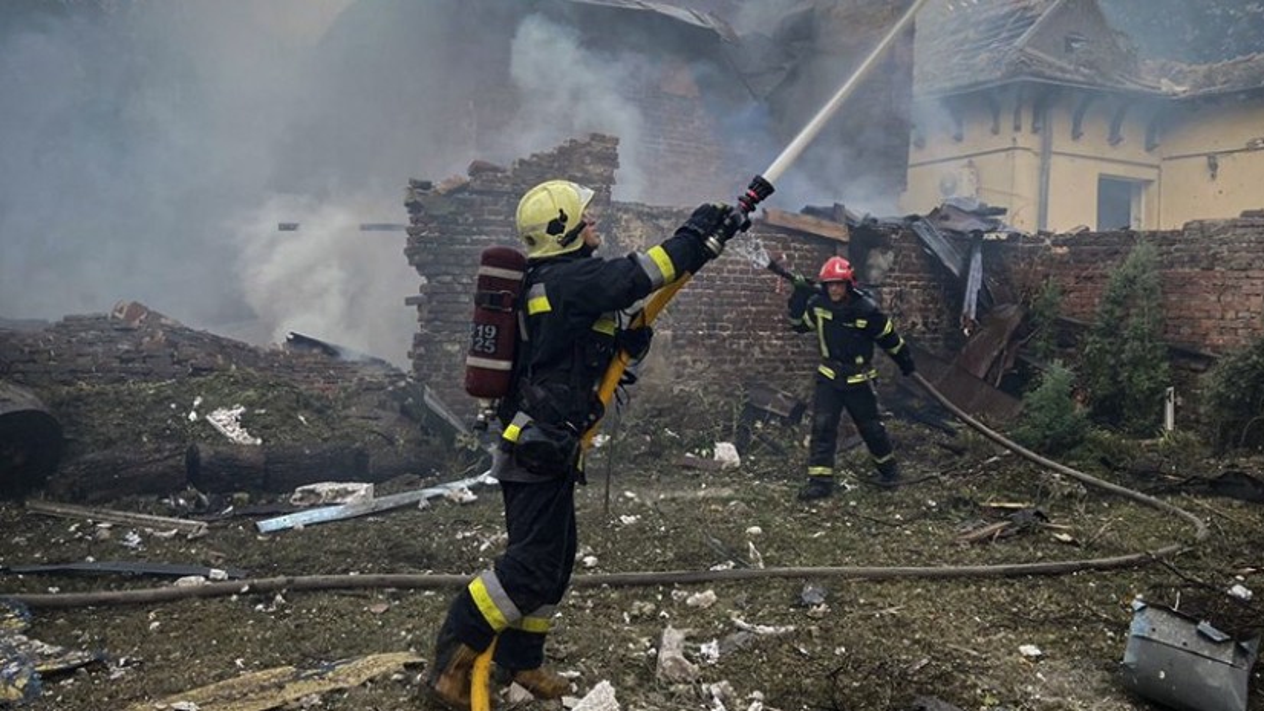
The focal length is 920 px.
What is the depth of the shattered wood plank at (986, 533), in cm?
580.5
